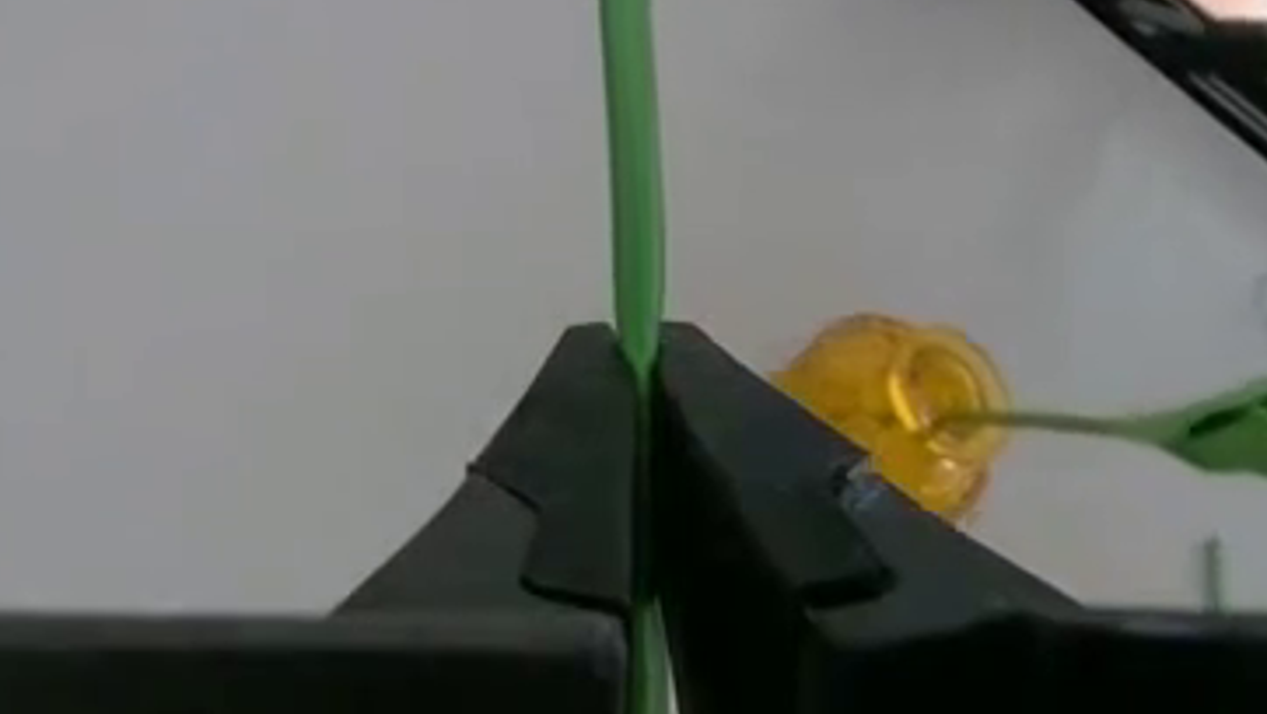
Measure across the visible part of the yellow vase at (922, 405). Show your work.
Real size: about 6.4 cm
Opposite edges: (829, 326), (989, 462)
Size in the image = sqrt((989 - 829)^2 + (462 - 326)^2) = 210 px
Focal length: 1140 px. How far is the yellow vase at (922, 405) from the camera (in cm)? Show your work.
Depth = focal length * real size / size in the image = 1140 * 6.4 / 210 = 34.7 cm
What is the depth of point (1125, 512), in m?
0.49
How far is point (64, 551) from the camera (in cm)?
32.4
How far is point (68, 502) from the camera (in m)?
0.33
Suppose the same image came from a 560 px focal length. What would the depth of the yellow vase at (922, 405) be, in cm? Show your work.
Depth = focal length * real size / size in the image = 560 * 6.4 / 210 = 17.1 cm
